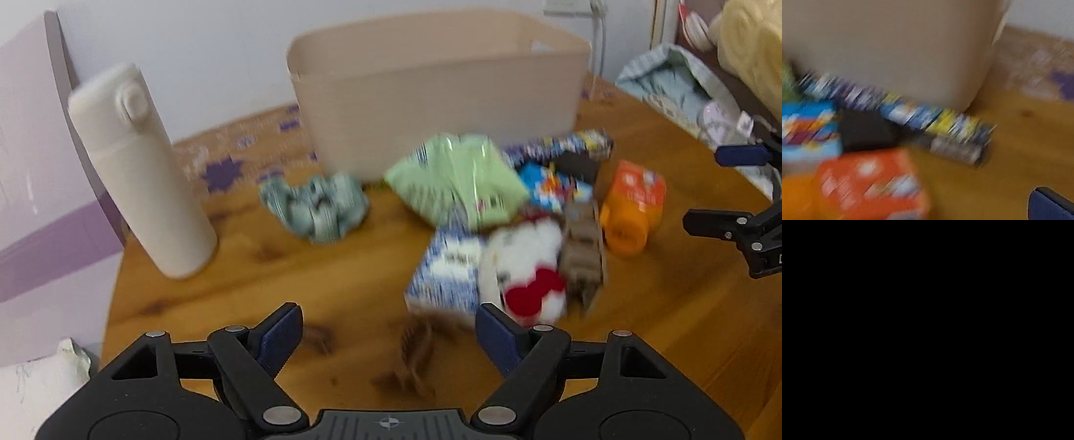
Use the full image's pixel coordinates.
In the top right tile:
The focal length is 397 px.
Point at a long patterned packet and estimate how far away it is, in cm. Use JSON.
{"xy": [910, 119], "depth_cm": 29.2}
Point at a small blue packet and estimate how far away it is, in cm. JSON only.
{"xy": [804, 135], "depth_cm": 26.1}
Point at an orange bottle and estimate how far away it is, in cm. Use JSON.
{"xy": [857, 199], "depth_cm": 20.0}
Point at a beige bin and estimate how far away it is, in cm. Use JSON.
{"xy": [857, 7], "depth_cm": 28.1}
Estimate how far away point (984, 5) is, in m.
0.265
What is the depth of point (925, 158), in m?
0.292
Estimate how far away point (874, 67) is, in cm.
30.6
